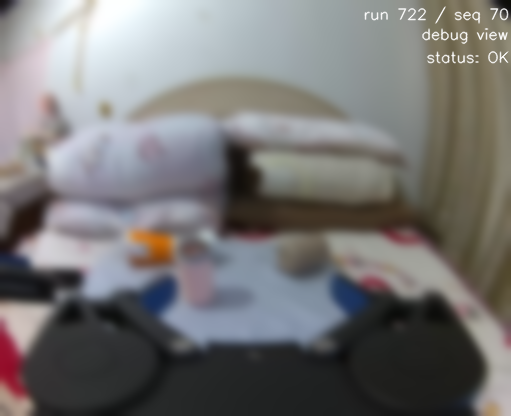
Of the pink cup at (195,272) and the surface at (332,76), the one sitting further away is the surface at (332,76).
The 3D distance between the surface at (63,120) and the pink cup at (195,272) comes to 1.532 metres.
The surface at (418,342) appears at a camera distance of 0.050 metres.
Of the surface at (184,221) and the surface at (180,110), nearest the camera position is the surface at (184,221).
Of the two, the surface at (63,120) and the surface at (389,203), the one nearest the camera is the surface at (389,203).
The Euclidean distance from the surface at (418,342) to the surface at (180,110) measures 1.236 metres.
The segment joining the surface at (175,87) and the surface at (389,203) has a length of 1.160 metres.
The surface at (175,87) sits 1.074 metres from the camera.
